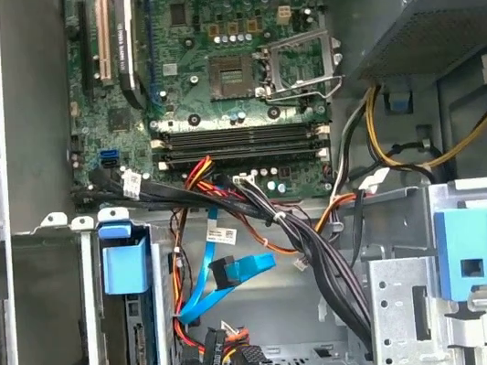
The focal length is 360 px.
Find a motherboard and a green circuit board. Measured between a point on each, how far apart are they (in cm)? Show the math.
Motherboard: pixel (178, 81), depth ≈ 34.5 cm
Green circuit board: pixel (183, 48), depth ≈ 34.6 cm
Offset across the image ≈ 3.3 cm
Depth offset = 34.6 − 34.5 = 0.1 cm
Straight-line distance = √(offset across the image² + depth offset²) = √(3.3² + 0.1²) = 3.3 cm
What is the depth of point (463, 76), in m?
0.303
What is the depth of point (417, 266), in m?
0.188
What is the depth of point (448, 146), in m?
0.332
